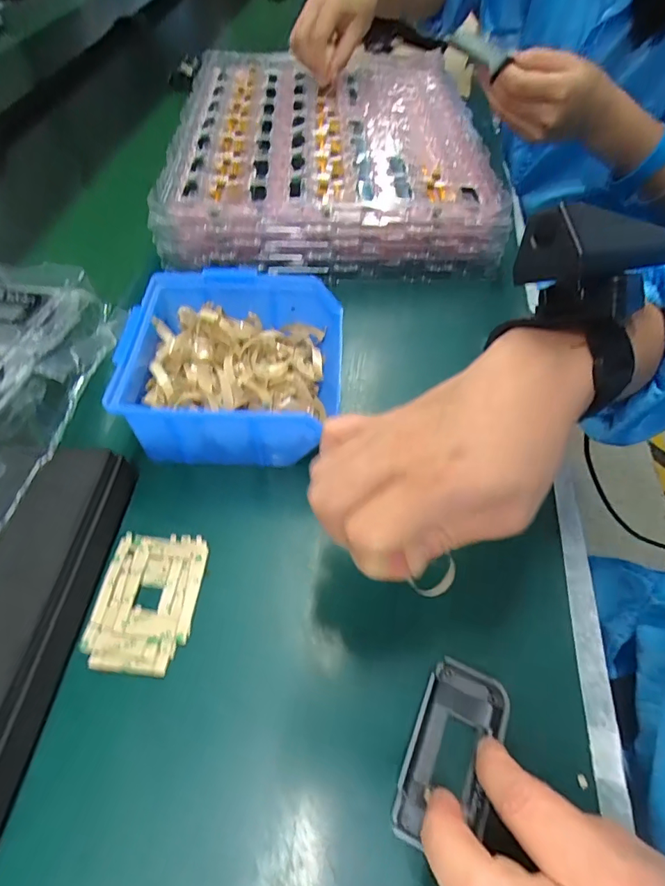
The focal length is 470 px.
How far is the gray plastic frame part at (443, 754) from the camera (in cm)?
22.0
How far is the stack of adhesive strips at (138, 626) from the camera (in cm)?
25.9
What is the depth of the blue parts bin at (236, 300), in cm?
31.5
